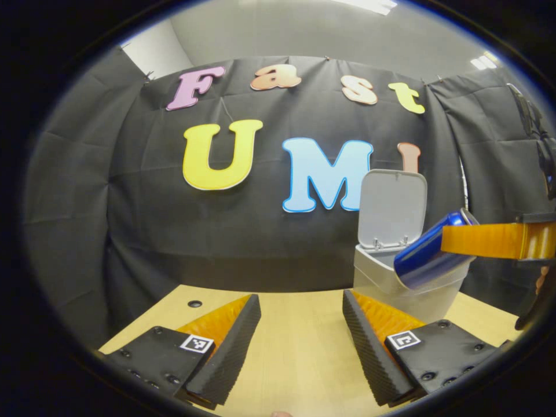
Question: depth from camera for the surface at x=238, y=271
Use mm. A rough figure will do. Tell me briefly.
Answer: 728mm or so.

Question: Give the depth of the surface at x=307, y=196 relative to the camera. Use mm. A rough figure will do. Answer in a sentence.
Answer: It's about 728mm away.

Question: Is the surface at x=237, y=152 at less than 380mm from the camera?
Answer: no

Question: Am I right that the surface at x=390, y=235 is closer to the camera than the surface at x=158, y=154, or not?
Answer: yes

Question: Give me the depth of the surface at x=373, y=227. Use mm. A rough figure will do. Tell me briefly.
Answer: Estimated at 426mm.

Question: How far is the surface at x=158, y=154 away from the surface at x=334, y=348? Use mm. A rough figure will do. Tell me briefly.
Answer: Looks like 1055mm.

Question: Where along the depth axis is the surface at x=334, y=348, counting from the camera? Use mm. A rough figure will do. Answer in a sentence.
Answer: The camera is 372mm from the surface at x=334, y=348.

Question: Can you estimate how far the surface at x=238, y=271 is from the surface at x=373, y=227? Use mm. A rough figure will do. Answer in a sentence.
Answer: The distance is about 566mm.

